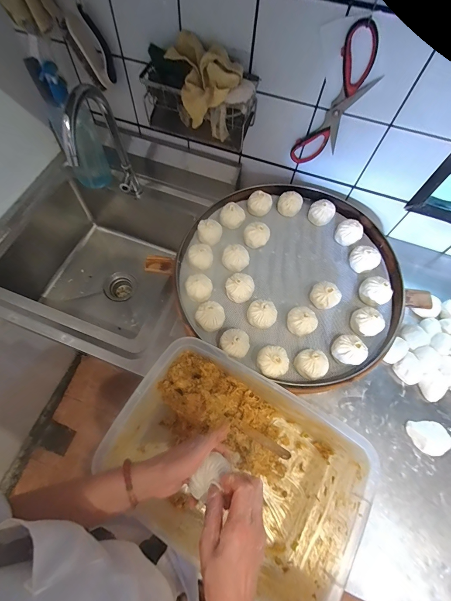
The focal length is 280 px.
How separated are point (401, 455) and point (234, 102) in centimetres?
76.9

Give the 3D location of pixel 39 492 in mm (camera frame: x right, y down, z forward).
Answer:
(-229, 238, 319)

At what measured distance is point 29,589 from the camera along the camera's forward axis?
182mm

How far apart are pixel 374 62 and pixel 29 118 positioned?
2.719ft

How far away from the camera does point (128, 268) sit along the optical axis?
104.1 centimetres

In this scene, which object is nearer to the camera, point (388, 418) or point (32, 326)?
point (388, 418)

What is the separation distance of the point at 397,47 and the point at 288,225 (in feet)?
1.126

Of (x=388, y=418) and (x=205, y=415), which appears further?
(x=388, y=418)

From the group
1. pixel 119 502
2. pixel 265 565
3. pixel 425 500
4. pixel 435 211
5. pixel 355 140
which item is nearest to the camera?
pixel 119 502

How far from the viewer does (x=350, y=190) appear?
2.407ft

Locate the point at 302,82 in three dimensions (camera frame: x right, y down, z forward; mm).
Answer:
(153, -435, 587)

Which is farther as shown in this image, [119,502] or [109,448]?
[109,448]

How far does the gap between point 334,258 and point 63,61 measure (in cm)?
80.1

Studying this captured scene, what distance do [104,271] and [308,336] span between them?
77.3 cm

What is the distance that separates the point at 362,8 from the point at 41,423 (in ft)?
5.540

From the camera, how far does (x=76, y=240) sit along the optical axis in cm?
102.2

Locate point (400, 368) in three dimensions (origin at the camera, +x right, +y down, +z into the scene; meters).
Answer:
(0.385, 0.153, 0.622)

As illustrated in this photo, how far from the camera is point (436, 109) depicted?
1.798ft

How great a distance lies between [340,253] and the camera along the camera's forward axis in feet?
2.252

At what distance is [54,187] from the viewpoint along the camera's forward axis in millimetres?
877

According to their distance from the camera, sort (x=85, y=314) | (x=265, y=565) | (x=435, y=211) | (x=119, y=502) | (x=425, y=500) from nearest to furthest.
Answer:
1. (x=119, y=502)
2. (x=265, y=565)
3. (x=425, y=500)
4. (x=435, y=211)
5. (x=85, y=314)

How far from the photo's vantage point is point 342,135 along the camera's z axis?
624 mm

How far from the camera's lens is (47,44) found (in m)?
0.630
